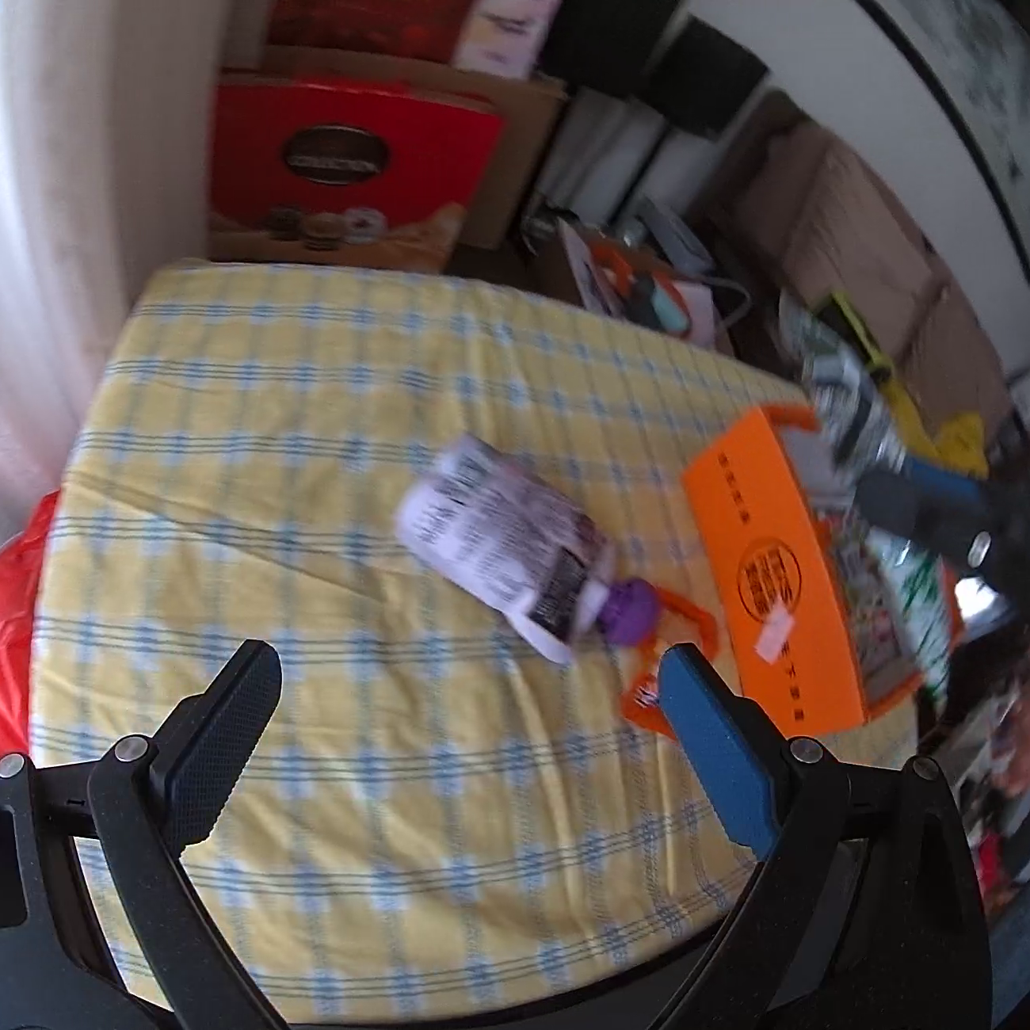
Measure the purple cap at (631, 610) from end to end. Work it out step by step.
Real size ≈ 3.1 cm
Endpoints: (616, 645), (646, 580)
Size in the image = sqrt((646 - 616)^2 + (645 - 580)^2) = 72 px
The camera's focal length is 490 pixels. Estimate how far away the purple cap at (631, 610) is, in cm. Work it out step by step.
Depth = focal length * real size / size in the image = 490 * 3.1 / 72 = 21.1 cm
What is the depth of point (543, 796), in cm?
17.2
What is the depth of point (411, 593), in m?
0.198
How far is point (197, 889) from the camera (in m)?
0.119
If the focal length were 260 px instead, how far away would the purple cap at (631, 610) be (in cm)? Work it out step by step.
Depth = focal length * real size / size in the image = 260 * 3.1 / 72 = 11.2 cm
